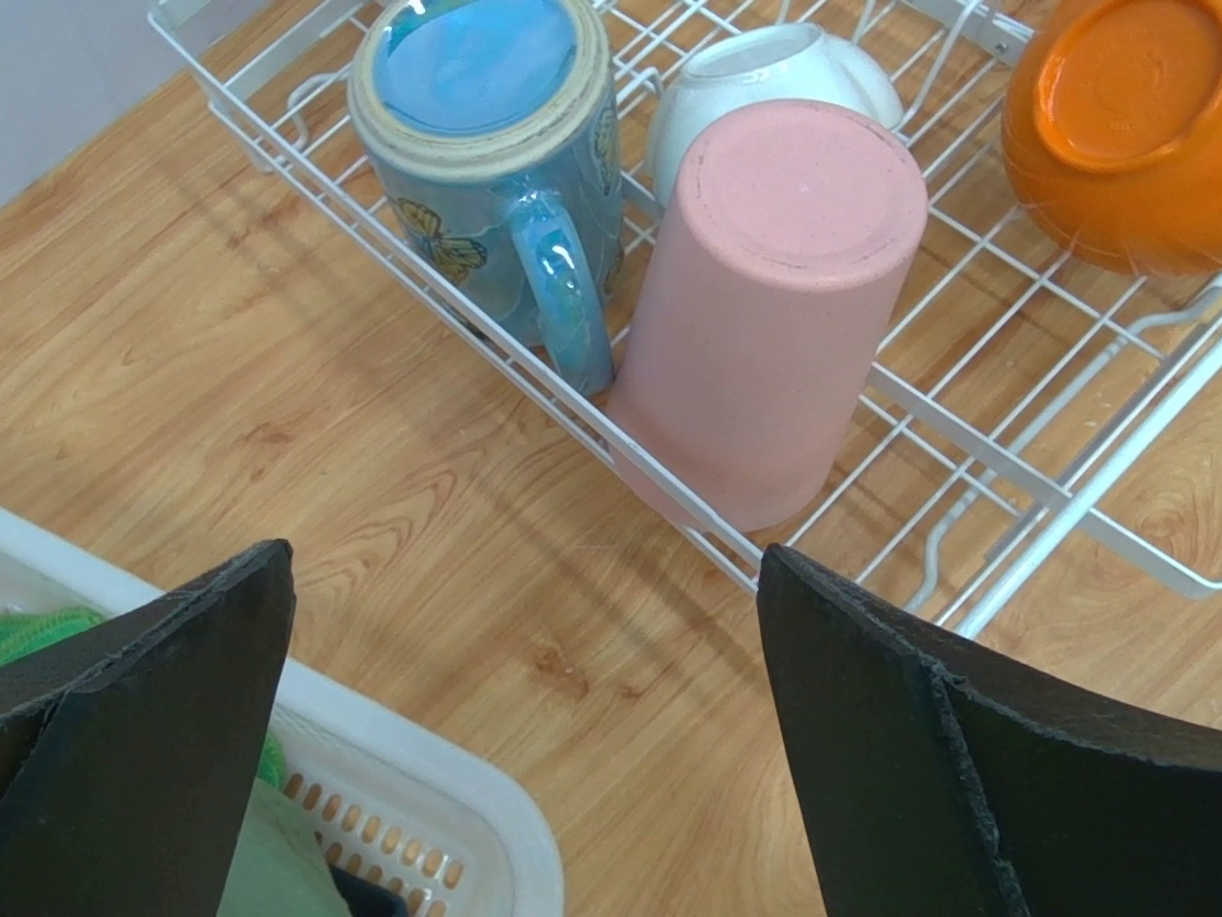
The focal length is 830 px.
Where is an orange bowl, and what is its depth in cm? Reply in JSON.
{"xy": [1166, 116], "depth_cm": 25.4}
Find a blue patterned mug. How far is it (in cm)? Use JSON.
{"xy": [488, 116], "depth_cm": 24.5}
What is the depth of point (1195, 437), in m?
0.337
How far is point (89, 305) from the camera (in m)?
0.452
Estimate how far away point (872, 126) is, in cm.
20.8
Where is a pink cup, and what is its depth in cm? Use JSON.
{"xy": [774, 287], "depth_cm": 19.6}
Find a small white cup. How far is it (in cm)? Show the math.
Position in the image: (764, 78)
Endpoints: (650, 136), (876, 63)
Span in the image = sqrt((876 - 650)**2 + (136 - 63)**2) = 237 px
Actual span ~ 8.4 cm
Depth = focal length * actual span / span in the image = 830 * 8.4 / 237 = 29.4 cm
